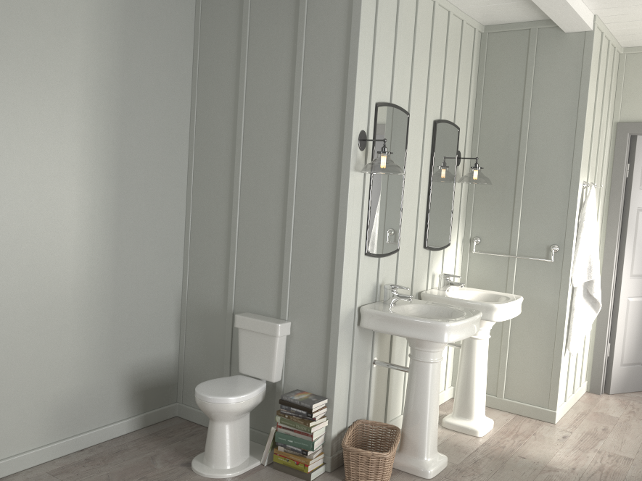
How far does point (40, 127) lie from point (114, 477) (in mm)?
1814

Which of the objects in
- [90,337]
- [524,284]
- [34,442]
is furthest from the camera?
[524,284]

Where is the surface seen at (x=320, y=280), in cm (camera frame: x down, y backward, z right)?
(22, -350, -1)

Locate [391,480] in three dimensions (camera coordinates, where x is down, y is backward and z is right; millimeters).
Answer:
(1291, -3479, 374)

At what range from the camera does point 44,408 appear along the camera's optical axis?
328 cm

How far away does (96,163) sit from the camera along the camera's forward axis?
11.2 feet

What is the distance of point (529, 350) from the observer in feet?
15.3

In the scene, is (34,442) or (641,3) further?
(641,3)

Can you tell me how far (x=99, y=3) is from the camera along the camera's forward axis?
3324 millimetres

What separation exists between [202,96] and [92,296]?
4.56 feet

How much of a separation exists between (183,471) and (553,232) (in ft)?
9.58

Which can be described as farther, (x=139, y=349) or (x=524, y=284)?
(x=524, y=284)

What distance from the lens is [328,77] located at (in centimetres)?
343

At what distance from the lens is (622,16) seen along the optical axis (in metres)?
4.37

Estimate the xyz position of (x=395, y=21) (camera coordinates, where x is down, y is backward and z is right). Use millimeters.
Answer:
(-1234, -3641, 419)

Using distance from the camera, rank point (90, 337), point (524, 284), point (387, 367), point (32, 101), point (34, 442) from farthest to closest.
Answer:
point (524, 284) > point (387, 367) > point (90, 337) > point (34, 442) > point (32, 101)

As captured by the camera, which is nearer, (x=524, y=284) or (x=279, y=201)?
(x=279, y=201)

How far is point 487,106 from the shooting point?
4774mm

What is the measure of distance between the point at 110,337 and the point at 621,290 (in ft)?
13.1

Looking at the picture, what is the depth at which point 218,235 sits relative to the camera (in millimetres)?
3889

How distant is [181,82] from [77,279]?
137 centimetres

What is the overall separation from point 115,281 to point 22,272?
0.60 metres

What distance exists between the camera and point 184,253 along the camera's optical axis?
404cm
